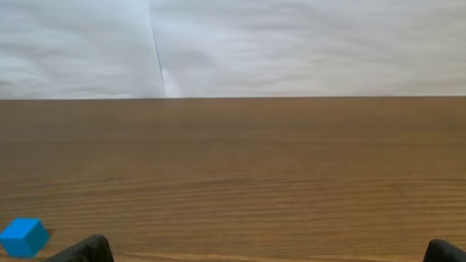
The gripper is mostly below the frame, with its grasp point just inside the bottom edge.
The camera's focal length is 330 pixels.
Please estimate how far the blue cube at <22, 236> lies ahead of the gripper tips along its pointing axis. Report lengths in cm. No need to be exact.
about 16 cm
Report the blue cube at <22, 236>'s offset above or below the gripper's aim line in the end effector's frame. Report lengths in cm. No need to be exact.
down by 14 cm
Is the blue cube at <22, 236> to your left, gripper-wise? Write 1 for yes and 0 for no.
1
